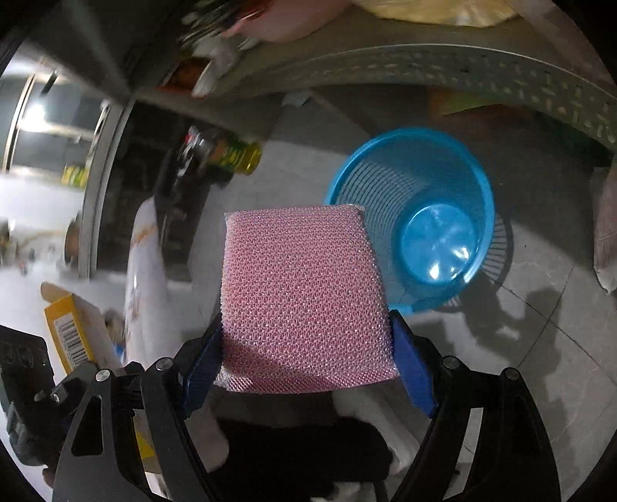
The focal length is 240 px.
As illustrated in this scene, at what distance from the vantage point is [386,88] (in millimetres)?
524

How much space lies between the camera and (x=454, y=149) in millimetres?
219

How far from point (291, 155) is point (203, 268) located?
2.838 feet

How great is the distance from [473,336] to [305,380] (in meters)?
0.398

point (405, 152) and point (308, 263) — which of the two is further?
point (405, 152)

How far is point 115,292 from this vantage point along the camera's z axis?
38.77 inches

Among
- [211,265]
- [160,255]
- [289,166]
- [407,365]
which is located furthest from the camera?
[211,265]

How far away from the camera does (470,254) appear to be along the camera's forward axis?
364mm

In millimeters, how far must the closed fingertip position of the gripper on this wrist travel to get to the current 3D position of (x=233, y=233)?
64

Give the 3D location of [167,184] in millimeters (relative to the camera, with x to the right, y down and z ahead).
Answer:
(-866, -442, 1255)

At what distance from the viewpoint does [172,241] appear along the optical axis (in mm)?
1510

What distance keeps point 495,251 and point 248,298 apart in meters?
0.426

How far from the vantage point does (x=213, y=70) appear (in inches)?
20.04

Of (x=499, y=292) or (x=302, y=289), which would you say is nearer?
(x=302, y=289)

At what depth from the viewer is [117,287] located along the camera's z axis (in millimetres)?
1026

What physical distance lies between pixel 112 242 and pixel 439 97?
1.872 metres

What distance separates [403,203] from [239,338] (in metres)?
0.415

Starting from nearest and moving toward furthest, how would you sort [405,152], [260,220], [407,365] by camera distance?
[407,365], [260,220], [405,152]

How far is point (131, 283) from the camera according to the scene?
327 mm

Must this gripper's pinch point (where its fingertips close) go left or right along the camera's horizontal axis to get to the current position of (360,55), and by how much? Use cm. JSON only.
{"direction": "right", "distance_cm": 5.1}

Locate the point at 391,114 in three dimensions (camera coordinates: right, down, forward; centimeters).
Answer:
(22.3, -36.7, 51.3)

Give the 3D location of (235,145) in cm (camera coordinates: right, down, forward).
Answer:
(-30.2, -47.3, 91.6)

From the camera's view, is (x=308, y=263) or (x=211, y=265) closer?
(x=308, y=263)

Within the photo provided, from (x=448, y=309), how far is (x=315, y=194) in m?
0.489

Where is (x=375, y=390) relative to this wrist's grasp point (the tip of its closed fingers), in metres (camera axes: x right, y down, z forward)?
(0.158, 0.271, 0.330)

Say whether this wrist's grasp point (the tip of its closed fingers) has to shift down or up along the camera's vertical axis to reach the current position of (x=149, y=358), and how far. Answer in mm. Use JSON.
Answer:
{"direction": "down", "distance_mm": 90}

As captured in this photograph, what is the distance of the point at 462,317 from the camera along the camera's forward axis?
1.177 feet
